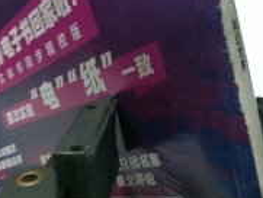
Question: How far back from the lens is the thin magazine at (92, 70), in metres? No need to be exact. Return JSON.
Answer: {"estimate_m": 0.12}

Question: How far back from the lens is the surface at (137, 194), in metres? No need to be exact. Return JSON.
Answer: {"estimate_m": 0.12}

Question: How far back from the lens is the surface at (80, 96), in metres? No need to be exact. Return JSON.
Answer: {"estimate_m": 0.13}

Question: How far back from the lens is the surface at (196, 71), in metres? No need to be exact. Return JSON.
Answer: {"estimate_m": 0.09}

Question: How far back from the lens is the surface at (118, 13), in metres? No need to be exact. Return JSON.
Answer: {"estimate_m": 0.11}

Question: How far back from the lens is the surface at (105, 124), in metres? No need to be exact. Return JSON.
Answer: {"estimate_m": 0.09}

